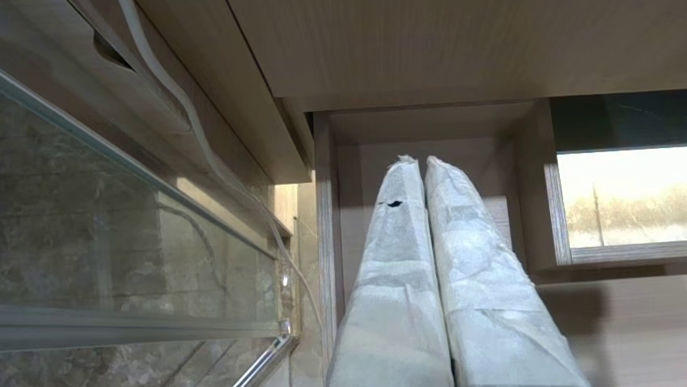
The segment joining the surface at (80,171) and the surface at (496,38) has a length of 324 millimeters.
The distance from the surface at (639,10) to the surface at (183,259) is 439 millimeters.
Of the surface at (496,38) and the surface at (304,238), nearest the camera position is the surface at (496,38).
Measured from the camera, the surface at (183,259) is 495 millimeters away.
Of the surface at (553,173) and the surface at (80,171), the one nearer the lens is the surface at (80,171).
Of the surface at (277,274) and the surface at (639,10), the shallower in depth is the surface at (639,10).
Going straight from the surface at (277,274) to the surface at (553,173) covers 495 millimeters.
